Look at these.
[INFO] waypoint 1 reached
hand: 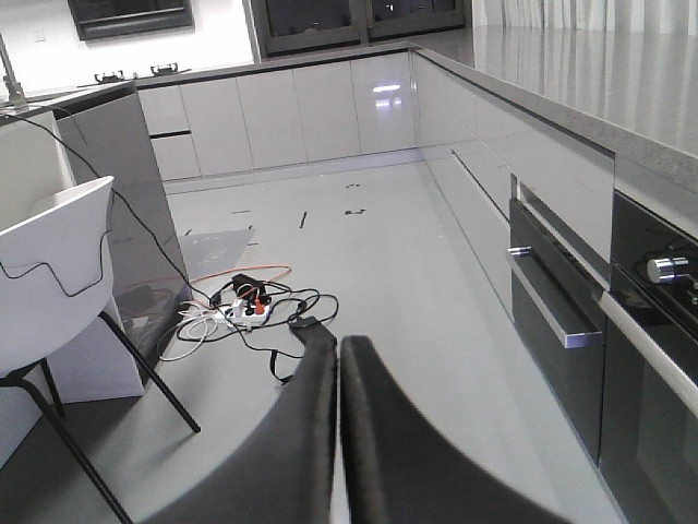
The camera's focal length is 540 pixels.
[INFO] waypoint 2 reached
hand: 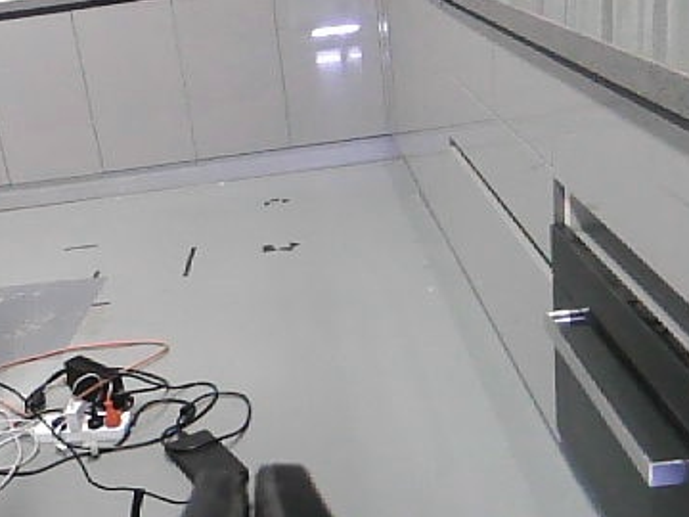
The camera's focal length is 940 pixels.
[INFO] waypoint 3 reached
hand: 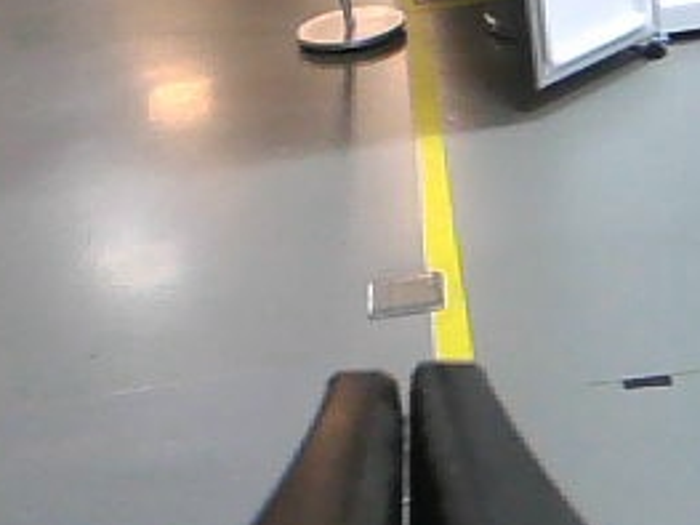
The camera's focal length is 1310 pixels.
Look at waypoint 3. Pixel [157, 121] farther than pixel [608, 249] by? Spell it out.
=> three feet
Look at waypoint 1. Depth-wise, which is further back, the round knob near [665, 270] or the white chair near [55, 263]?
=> the white chair
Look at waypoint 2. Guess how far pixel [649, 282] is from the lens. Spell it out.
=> four feet
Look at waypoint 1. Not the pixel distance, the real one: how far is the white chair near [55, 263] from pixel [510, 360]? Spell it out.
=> four feet
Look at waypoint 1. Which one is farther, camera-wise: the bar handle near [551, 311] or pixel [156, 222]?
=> pixel [156, 222]
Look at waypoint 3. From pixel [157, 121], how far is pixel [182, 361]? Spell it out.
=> three feet
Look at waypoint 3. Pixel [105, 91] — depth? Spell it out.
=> ten feet
